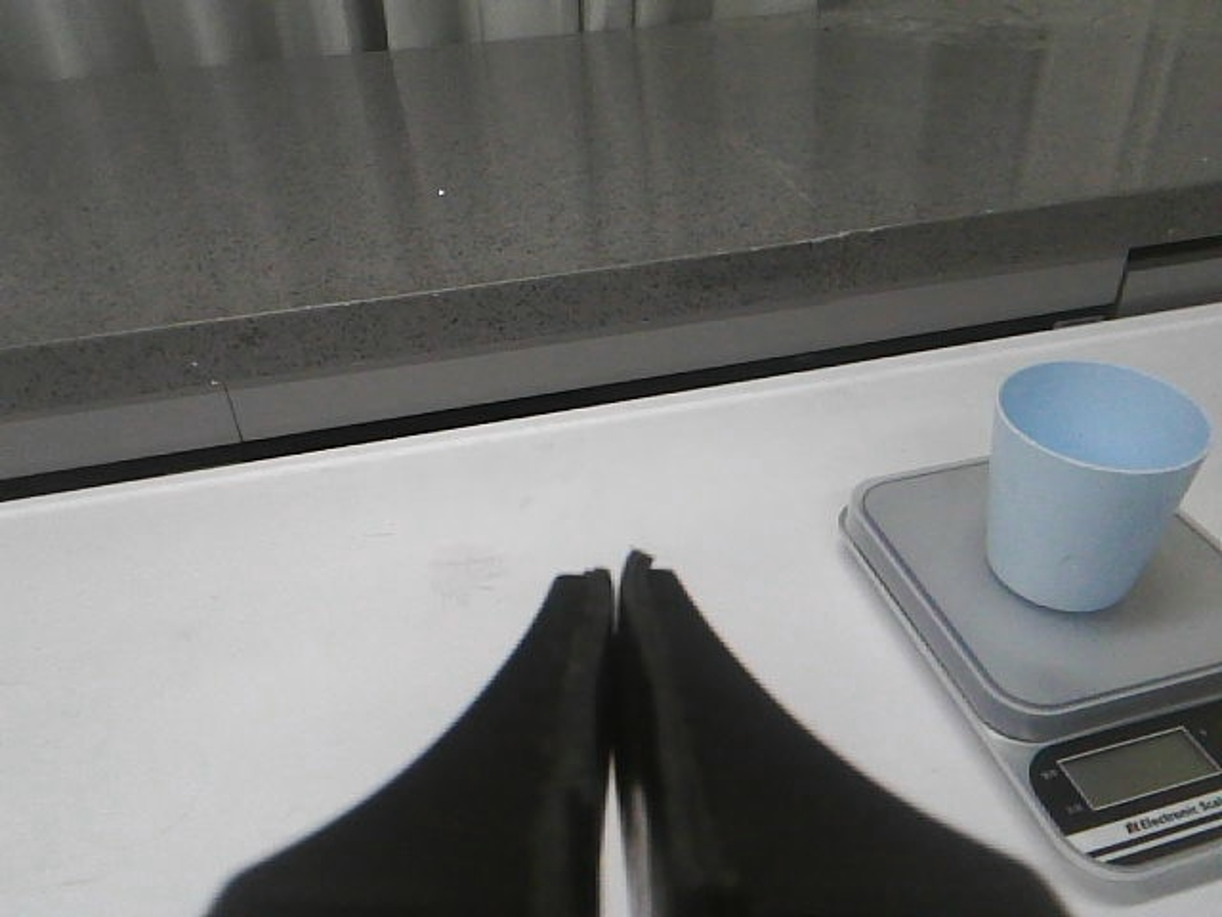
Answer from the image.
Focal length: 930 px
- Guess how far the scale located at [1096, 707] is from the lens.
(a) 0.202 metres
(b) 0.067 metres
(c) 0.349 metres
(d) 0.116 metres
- c
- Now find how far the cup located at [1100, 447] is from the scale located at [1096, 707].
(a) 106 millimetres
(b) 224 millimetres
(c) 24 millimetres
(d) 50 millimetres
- a
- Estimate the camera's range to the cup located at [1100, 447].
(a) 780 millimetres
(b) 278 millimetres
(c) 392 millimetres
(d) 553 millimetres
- c
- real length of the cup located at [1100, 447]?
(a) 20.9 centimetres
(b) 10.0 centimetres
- b
